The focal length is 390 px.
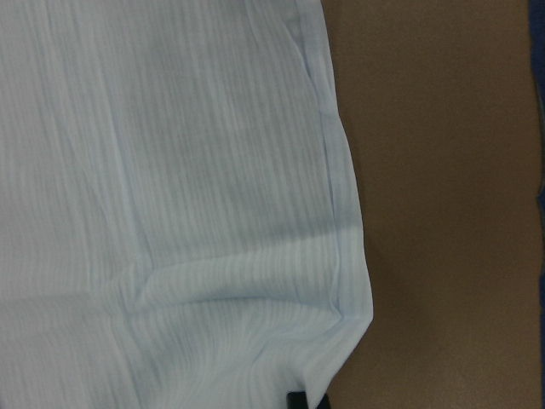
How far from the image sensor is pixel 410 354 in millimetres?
211

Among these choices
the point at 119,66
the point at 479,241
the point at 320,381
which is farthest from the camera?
the point at 119,66

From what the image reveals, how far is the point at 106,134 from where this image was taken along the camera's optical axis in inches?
9.09

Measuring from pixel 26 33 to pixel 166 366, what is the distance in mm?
216

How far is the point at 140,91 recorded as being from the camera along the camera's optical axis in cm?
22.6

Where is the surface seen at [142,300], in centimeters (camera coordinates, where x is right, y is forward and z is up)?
(-7.8, 23.3, -5.8)

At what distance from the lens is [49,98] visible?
235mm

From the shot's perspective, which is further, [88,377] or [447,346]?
[88,377]

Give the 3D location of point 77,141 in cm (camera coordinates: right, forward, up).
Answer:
(-11.6, 23.4, 3.7)

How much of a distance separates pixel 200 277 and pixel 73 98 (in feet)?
0.425

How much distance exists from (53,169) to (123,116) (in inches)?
2.21

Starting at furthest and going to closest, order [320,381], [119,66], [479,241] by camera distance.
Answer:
[119,66]
[479,241]
[320,381]

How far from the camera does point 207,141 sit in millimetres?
221

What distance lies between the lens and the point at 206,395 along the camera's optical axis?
0.671 ft

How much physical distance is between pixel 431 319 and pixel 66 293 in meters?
0.213

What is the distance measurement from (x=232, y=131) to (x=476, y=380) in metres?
0.186

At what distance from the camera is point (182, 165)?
0.224 meters

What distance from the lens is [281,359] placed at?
17.4 centimetres

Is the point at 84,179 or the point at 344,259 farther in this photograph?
the point at 84,179

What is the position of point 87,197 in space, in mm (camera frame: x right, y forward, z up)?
(-111, 236, 4)

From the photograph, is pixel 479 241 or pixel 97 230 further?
pixel 97 230

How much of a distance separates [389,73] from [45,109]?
0.656 ft

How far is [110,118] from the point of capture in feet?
0.754
